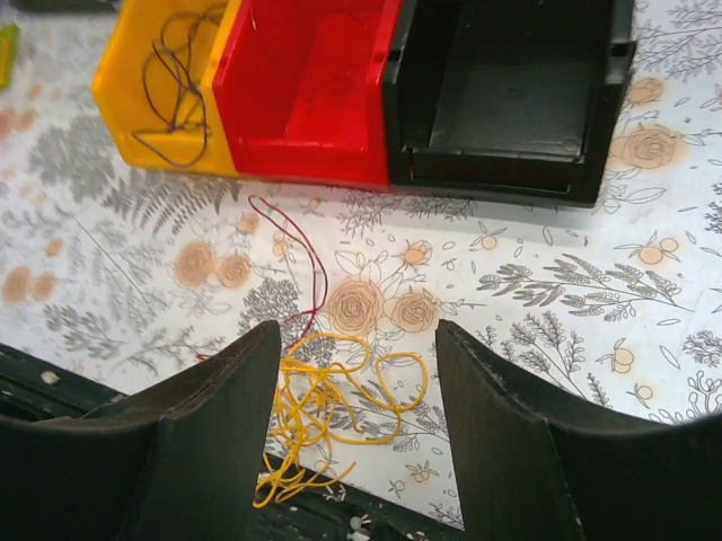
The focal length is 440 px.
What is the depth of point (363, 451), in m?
0.274
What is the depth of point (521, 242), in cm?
27.4
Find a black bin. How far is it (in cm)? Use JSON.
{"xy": [504, 90], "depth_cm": 30.2}
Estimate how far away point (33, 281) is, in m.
0.422
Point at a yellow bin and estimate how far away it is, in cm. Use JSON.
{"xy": [159, 64], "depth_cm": 37.7}
